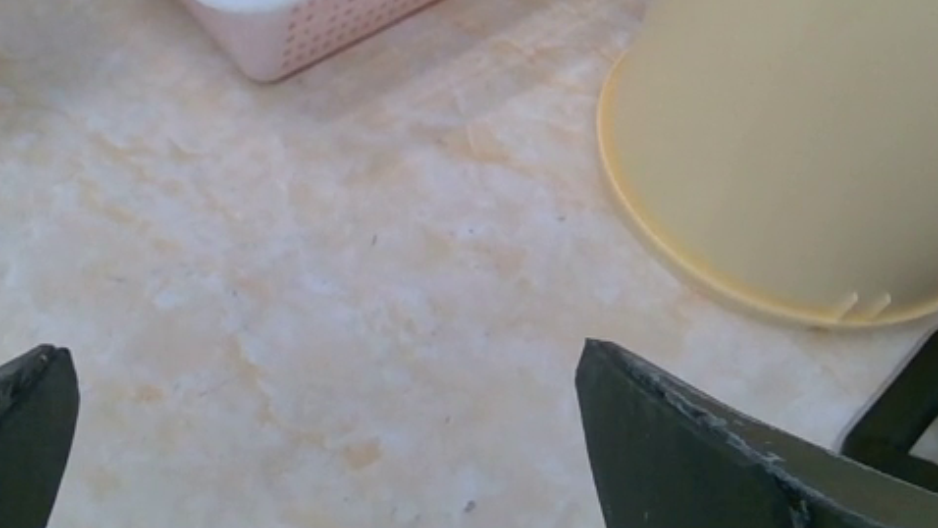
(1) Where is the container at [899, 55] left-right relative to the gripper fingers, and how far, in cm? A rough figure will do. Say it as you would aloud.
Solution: Right twenty-two centimetres
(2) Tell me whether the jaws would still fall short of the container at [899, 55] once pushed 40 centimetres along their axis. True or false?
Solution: False
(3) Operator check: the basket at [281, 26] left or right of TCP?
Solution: Left
